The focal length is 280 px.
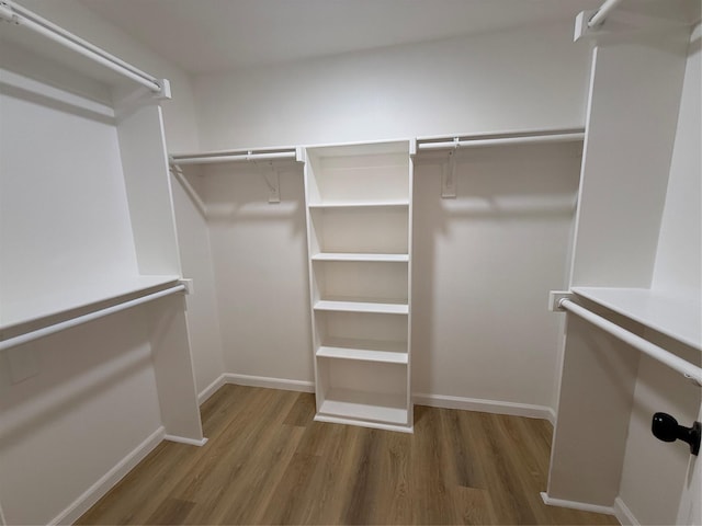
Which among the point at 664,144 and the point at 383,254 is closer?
the point at 664,144

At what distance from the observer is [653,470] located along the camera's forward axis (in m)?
1.20

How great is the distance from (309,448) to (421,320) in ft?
3.76

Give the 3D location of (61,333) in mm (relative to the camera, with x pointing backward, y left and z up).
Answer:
(-1359, 1387, -340)

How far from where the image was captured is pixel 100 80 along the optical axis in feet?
4.92

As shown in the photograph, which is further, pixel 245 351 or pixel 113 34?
pixel 245 351

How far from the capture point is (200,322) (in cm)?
227

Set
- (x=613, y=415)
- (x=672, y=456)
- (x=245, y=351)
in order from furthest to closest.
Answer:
(x=245, y=351)
(x=613, y=415)
(x=672, y=456)

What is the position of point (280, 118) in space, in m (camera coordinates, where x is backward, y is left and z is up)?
(-2.09, 0.52, 1.06)

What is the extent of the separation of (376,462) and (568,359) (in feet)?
3.98

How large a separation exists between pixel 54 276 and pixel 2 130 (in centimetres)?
63

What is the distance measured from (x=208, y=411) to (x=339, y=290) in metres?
1.39

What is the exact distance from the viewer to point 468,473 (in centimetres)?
164

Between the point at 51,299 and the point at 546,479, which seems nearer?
the point at 51,299

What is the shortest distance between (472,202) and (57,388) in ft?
8.20

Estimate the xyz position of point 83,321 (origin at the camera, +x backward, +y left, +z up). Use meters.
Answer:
(-1.15, 1.08, -0.24)

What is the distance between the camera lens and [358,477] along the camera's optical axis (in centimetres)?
163

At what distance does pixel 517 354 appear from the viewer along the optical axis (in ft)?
6.67

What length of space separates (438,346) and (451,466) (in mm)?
736

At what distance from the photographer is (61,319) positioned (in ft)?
3.92

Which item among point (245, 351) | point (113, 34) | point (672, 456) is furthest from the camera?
point (245, 351)

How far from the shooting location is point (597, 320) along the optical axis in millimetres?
1061

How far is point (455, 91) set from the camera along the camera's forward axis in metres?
1.83
